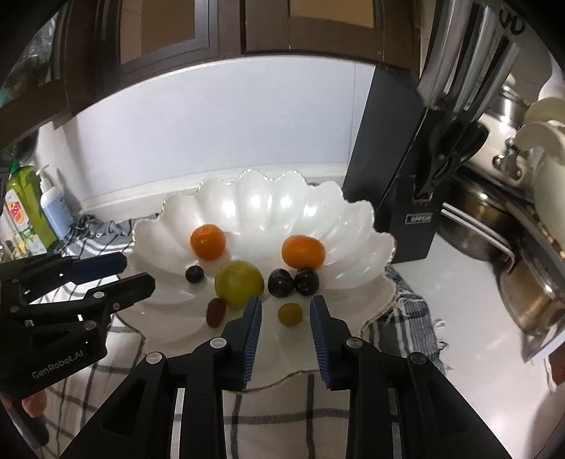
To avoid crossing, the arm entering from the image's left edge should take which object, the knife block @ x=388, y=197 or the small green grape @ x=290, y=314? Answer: the small green grape
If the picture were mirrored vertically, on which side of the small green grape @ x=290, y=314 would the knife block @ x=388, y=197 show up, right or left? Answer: right
